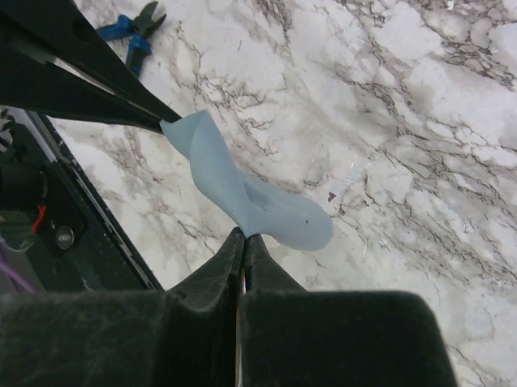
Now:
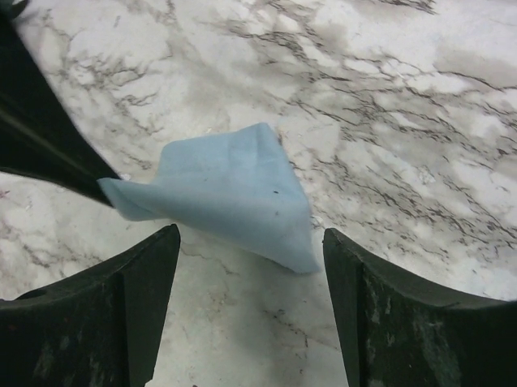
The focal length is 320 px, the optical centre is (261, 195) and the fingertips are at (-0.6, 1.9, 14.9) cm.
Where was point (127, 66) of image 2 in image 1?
[248, 91]
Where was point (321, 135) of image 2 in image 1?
[397, 182]
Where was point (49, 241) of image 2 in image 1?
[195, 221]
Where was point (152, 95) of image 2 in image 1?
[269, 122]
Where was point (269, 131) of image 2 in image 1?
[359, 171]
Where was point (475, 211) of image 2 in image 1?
[496, 258]
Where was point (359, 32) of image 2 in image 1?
[445, 97]
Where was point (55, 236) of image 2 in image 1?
[199, 218]
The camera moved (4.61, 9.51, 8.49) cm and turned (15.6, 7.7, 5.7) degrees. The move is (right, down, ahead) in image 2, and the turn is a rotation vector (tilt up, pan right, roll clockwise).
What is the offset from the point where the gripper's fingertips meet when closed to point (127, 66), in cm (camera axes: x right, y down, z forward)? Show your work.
Same point in image 1: (248, 91)
Lens distortion: small
Without the rotation = (248, 91) rotated by (-15.6, -7.7, -5.7) degrees = (200, 184)
Parallax in y = 184 - 66 = 118 px
Pixels from centre = 184 - 195 = -11 px
Depth = (focal length * move down - pixels from centre * move ahead) / parallax = (320 * 9.51 - (-11) * 8.49) / 118 = (3043.2 - (-93.39)) / 118 = 3136.59 / 118 = 26.6 cm
Right of the camera ~ -11.3 cm
Down from the camera ~ -10.9 cm
Offset = (right, down, depth) - fingertips = (-11.3, -10.9, 26.6) - (-0.6, 1.9, 14.9) = (-10.7, -12.8, 11.7) cm
Between the fingers? no
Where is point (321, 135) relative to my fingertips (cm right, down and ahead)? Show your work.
Same point in image 1: (397, 182)
Lens distortion: small
Without the rotation = (397, 182) rotated by (-15.6, -7.7, -5.7) degrees = (353, 258)
Parallax in y = 258 - 135 = 123 px
Pixels from centre = 258 - 195 = 63 px
Depth = (focal length * move down - pixels from centre * move ahead) / parallax = (320 * 9.51 - 63 * 8.49) / 123 = (3043.2 - 534.87) / 123 = 2508.33 / 123 = 20.4 cm
Right of the camera = (x - centre x) * depth / focal length = (321 - 261) * 20.4 / 320 = 3.8 cm
Down from the camera = (y - centre y) * depth / focal length = (135 - 195) * 20.4 / 320 = -3.8 cm
Offset = (right, down, depth) - fingertips = (3.8, -3.8, 20.4) - (-0.6, 1.9, 14.9) = (4.4, -5.7, 5.5) cm
Between the fingers? no
